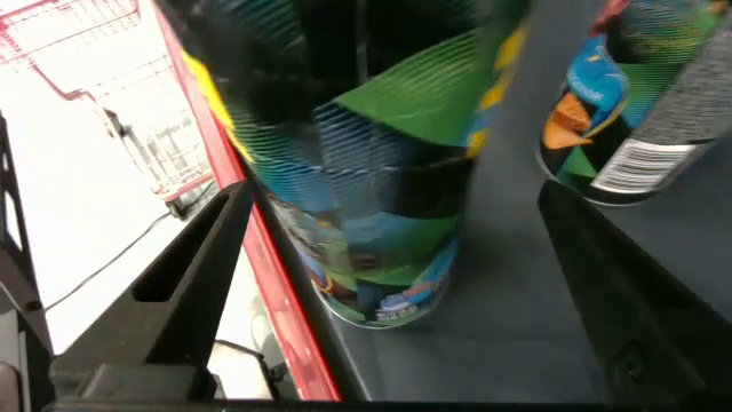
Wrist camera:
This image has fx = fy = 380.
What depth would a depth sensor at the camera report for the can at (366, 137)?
around 6.6 cm
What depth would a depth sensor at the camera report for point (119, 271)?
around 117.9 cm
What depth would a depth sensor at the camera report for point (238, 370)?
around 83.2 cm
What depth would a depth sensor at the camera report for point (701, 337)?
around 6.8 cm
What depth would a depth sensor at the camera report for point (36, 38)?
around 81.6 cm
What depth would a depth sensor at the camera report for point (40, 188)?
around 136.6 cm
